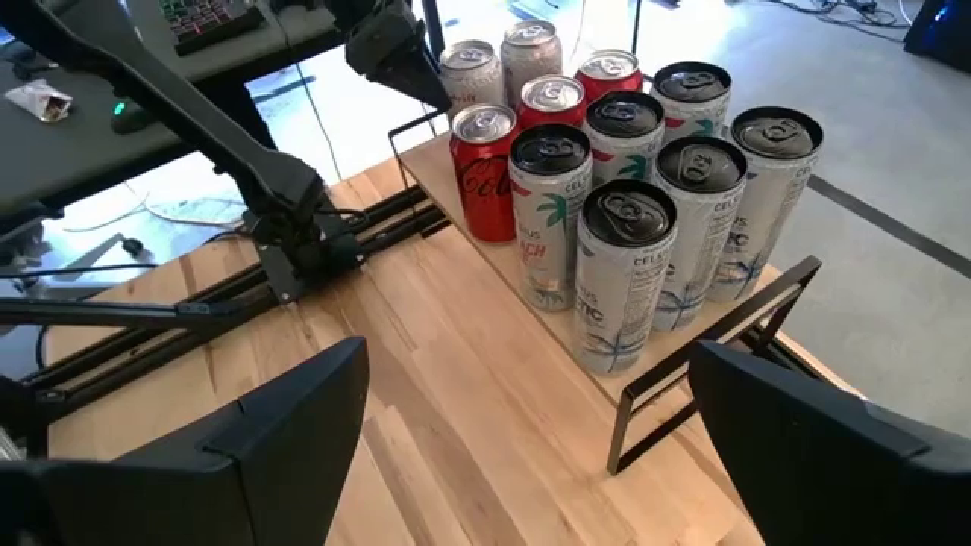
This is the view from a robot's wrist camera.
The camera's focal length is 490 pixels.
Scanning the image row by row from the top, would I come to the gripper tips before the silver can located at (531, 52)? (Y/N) N.
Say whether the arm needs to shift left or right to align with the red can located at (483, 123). It's left for the red can located at (483, 123).
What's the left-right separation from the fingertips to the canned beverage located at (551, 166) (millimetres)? Estimate: 25 millimetres right.
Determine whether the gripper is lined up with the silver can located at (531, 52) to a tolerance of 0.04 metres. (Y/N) N
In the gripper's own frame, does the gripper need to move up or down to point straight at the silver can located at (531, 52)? The gripper should go up.
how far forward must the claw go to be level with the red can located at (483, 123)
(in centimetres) Estimated 33.4 centimetres.
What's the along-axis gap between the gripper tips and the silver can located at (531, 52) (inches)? The silver can located at (531, 52): 17.3 inches.
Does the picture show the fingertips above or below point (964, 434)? The fingertips appear above point (964, 434) in the picture.
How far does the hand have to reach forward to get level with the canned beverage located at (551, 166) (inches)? 9.0 inches more.
